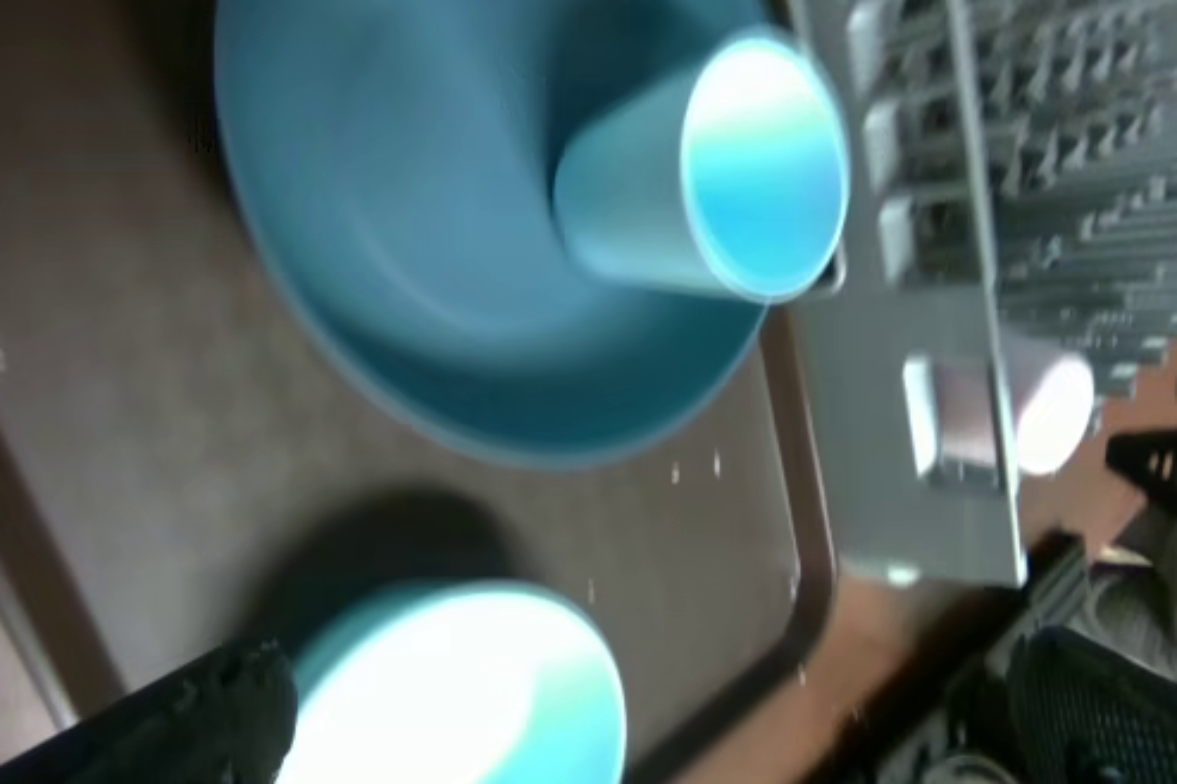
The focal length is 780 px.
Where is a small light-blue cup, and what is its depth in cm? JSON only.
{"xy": [658, 213], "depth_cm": 23.0}
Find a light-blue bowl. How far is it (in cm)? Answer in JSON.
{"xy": [458, 677], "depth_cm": 27.1}
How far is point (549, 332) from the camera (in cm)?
28.9
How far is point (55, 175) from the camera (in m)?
0.20
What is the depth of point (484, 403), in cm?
25.5
